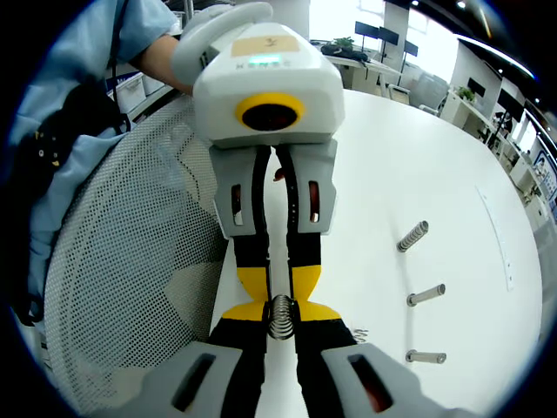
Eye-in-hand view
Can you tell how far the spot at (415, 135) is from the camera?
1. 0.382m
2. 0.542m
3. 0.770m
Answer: 1. 0.382m
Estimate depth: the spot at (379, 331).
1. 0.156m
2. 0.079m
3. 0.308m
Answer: 1. 0.156m
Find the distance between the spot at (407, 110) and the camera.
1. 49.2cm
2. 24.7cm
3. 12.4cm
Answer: 1. 49.2cm
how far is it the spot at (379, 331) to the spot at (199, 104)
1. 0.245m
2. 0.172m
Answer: 1. 0.245m
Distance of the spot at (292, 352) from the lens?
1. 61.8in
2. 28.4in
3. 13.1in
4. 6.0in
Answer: 4. 6.0in
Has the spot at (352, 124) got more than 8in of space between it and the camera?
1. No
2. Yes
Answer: 2. Yes
